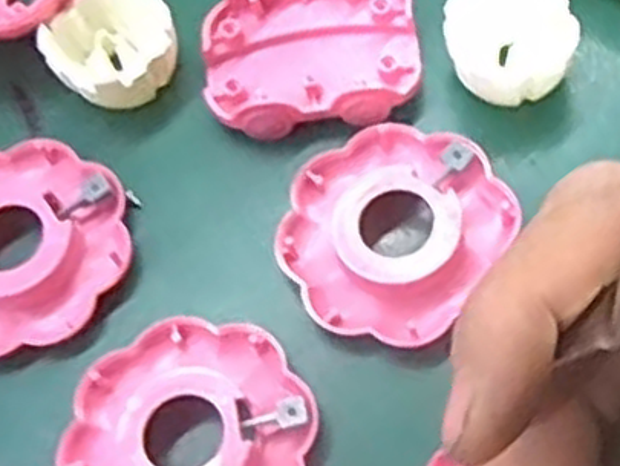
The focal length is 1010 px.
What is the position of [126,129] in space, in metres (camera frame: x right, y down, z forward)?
(-0.073, -0.041, 0.422)

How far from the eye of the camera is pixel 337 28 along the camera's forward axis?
16.43 inches

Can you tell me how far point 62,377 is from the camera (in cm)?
38.0

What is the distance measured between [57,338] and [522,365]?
0.886ft

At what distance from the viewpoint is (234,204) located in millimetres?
404

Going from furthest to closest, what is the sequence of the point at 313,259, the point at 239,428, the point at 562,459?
1. the point at 313,259
2. the point at 239,428
3. the point at 562,459

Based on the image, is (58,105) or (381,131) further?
(58,105)

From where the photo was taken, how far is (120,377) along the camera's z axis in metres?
0.370

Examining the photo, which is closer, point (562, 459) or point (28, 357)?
point (562, 459)

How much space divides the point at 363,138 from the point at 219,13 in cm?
8.3

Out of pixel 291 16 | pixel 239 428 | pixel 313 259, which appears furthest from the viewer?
pixel 291 16

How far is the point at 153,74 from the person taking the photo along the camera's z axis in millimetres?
406

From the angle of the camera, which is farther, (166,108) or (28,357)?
(166,108)

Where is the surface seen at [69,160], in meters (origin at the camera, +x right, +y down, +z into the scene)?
(-0.093, -0.028, 0.409)

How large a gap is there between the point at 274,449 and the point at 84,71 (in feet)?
0.550

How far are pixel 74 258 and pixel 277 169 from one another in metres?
0.085

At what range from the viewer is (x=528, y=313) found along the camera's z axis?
13.9 cm

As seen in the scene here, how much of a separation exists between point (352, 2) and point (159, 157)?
0.326ft

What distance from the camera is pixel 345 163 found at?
1.276ft

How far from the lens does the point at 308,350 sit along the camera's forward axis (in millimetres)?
374

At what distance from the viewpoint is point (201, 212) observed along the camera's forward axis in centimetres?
40.3

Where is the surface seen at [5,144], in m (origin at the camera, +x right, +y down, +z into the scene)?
(-0.121, -0.035, 0.424)

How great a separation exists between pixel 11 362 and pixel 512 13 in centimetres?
22.8
